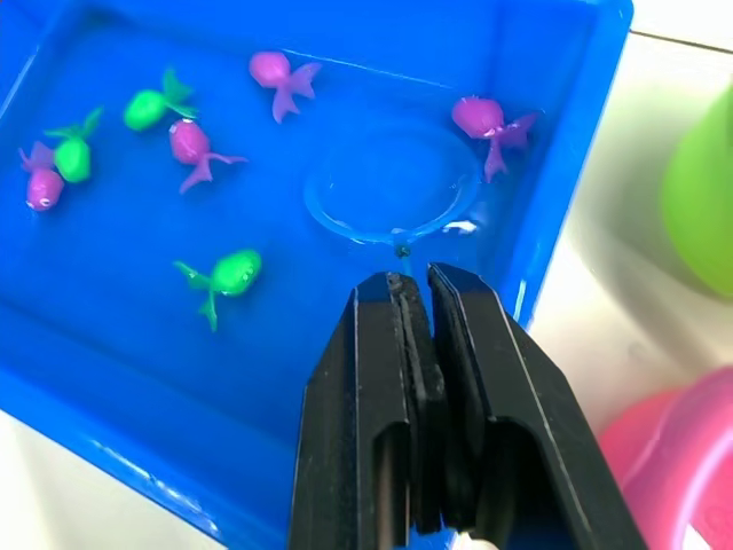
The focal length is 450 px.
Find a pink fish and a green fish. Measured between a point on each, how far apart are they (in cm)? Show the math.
Pink fish: at (268, 68), depth ≈ 21.4 cm
Green fish: at (149, 105), depth ≈ 22.0 cm
Offset in the image plane ≈ 6.2 cm
Depth offset = 22.0 - 21.4 = 0.6 cm
Distance = √(offset in the image plane² + depth offset²) = √(6.2² + 0.6²) = 6.2 cm
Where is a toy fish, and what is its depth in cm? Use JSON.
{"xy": [235, 274], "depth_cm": 18.2}
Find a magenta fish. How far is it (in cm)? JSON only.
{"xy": [44, 183], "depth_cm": 21.5}
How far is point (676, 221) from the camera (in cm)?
18.5
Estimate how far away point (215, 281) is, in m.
0.183
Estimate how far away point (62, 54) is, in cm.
24.5
